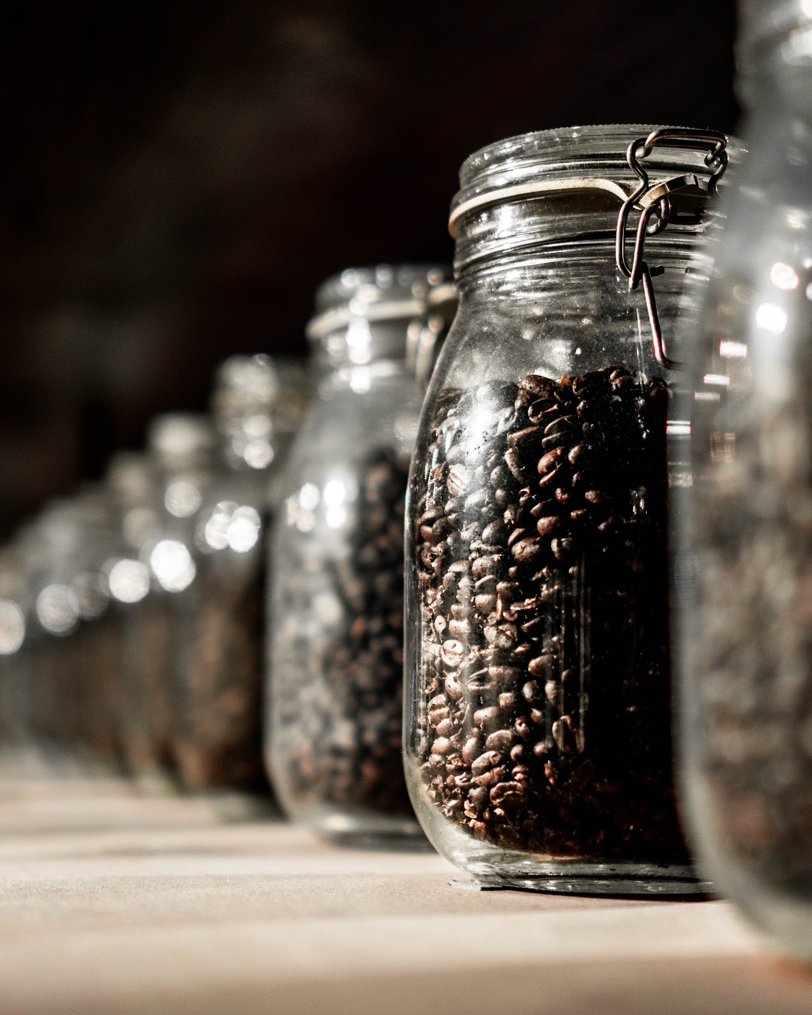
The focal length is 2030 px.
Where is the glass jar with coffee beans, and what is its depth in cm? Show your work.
Pixel: (556, 510)
Edge pixels: (532, 887), (581, 132)
Apparent size = √((581 − 532)² + (887 − 132)²) = 757 px
Physical size ≈ 21.9 cm
Distance = focal length × physical size / apparent size = 2030 × 21.9 / 757 = 58.7 cm
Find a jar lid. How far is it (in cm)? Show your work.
Pixel: (575, 183)
Edge pixels: (451, 213), (737, 144)
Apparent size = √((737 − 451)² + (213 − 144)²) = 294 px
Physical size ≈ 8.9 cm
Distance = focal length × physical size / apparent size = 2030 × 8.9 / 294 = 61.5 cm
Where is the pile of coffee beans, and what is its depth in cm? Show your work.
Pixel: (548, 618)
Edge pixels: (536, 375), (556, 854)
Apparent size = √((556 − 536)² + (854 − 375)²) = 479 px
Physical size ≈ 13.7 cm
Distance = focal length × physical size / apparent size = 2030 × 13.7 / 479 = 58.1 cm
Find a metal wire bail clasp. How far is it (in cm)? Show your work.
Pixel: (662, 211)
Edge pixels: (658, 361), (680, 128)
Apparent size = √((680 − 658)² + (361 − 128)²) = 234 px
Physical size ≈ 6.8 cm
Distance = focal length × physical size / apparent size = 2030 × 6.8 / 234 = 59.0 cm
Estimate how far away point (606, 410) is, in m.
0.59
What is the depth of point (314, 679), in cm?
76.8
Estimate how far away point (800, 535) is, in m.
0.46
